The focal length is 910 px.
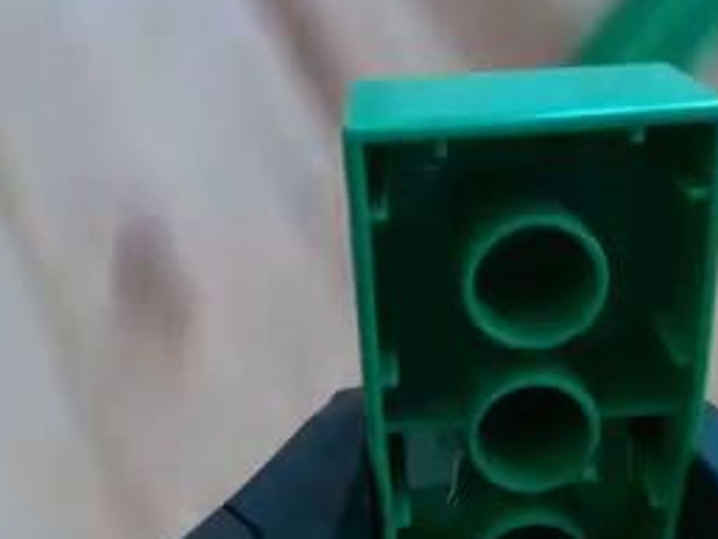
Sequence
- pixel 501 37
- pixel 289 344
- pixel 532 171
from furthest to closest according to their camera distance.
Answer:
pixel 501 37, pixel 289 344, pixel 532 171

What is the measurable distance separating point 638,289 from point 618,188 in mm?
10

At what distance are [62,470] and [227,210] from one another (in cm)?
8.2

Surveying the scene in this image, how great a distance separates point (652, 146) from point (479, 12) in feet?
0.694

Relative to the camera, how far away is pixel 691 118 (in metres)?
0.071

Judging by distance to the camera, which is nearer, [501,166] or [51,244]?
[501,166]

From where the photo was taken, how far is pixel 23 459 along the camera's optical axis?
0.241 m

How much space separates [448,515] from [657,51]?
20.0cm

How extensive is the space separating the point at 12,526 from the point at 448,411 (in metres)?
0.185

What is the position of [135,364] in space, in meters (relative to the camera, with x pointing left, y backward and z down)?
(0.060, -0.247, 0.026)

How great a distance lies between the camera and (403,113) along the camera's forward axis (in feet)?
0.250

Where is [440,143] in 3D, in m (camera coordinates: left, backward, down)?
(-0.007, -0.079, -0.011)

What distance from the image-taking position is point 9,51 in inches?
11.17

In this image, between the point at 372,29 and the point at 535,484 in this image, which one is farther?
the point at 372,29

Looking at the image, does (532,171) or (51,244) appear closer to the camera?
(532,171)

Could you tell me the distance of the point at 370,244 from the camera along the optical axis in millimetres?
77

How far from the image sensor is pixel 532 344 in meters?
0.080

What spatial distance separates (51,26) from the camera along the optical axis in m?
0.286

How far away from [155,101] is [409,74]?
7.6 centimetres

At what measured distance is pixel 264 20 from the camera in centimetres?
28.1

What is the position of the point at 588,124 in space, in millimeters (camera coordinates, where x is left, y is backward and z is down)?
(-19, -72, -12)

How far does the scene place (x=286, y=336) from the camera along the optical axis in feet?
0.813

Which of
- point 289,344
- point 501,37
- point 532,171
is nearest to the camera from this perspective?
point 532,171
